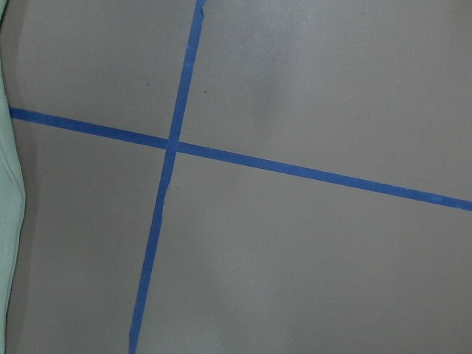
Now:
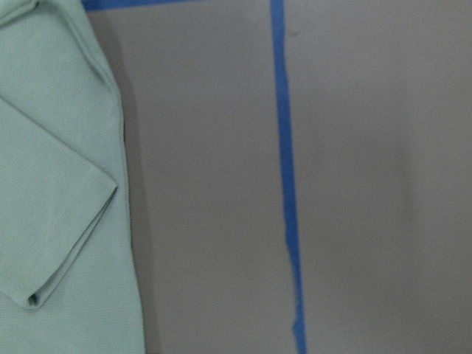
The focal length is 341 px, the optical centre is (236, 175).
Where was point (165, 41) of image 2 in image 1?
[73, 163]
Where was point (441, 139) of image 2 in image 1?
[257, 284]
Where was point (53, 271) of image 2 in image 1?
out of view
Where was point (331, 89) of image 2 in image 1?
[191, 232]
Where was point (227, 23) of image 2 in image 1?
[126, 163]
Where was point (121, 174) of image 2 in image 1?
[11, 257]
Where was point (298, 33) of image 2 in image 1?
[178, 185]
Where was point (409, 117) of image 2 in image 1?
[240, 264]
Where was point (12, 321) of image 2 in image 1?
out of view
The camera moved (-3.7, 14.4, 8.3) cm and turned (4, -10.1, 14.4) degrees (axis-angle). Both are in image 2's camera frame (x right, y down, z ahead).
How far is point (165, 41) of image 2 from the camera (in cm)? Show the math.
Match in image 1: (73, 163)
Lens distortion: small
Without the rotation = (73, 163) rotated by (-4, 10.1, -14.4) degrees = (146, 218)
Shift in y = 218 - 41 = 177 px
Pixels from centre = 218 - 175 = 43 px
Depth = (focal length * move down - pixels from centre * move ahead) / shift = (341 * 14.4 - 43 * 8.3) / 177 = (4910.4 - 356.9) / 177 = 4553.5 / 177 = 25.7 cm
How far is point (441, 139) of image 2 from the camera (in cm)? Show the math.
Match in image 1: (257, 284)
Lens distortion: small
Without the rotation = (257, 284) rotated by (-4, 10.1, -14.4) degrees = (351, 298)
Shift in y = 298 - 139 = 159 px
Pixels from centre = 298 - 175 = 123 px
Depth = (focal length * move down - pixels from centre * move ahead) / shift = (341 * 14.4 - 123 * 8.3) / 159 = (4910.4 - 1020.9) / 159 = 3889.5 / 159 = 24.5 cm
